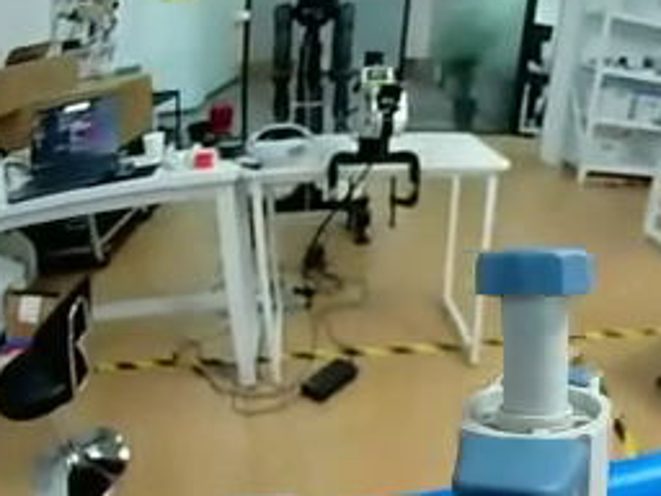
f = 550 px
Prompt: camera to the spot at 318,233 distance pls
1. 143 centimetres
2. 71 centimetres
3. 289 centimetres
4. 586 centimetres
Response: 3

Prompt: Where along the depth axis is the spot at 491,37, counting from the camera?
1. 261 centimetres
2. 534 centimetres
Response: 2

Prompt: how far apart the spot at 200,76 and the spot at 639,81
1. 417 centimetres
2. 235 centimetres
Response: 1

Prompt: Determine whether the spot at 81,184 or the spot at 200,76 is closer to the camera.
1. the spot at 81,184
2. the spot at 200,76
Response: 1

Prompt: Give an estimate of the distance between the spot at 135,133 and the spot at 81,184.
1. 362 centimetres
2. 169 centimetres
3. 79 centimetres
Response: 2

